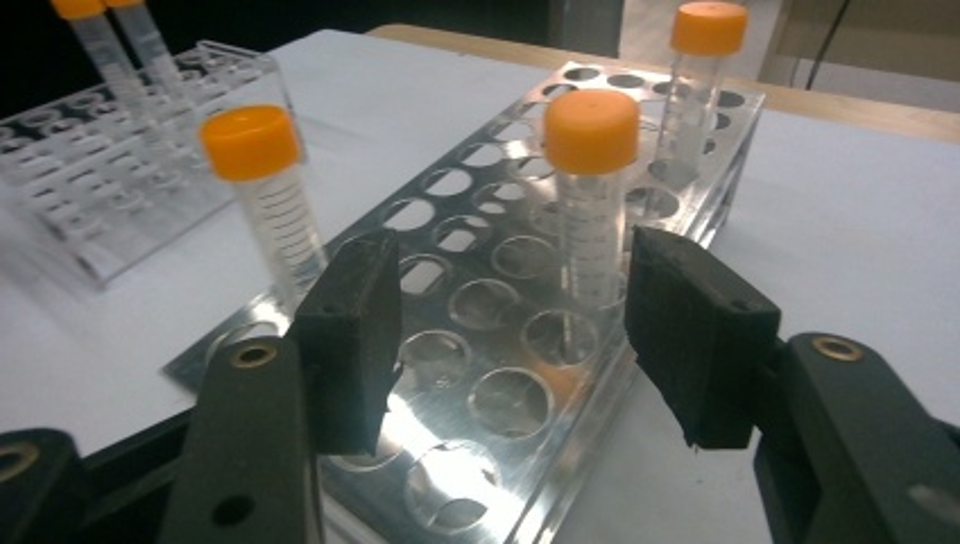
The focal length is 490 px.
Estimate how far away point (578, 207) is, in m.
0.118
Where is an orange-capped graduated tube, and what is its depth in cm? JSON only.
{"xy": [592, 119], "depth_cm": 10.4}
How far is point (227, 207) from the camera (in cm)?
31.7
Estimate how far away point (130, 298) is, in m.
0.260
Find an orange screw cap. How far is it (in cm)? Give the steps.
Pixel: (718, 28)
Endpoints: (673, 29), (743, 29)
Size in the image = 743 - 673 = 70 px
Physical size ≈ 2.0 cm
Distance = focal length × physical size / size in the image = 490 × 2.0 / 70 = 14.0 cm
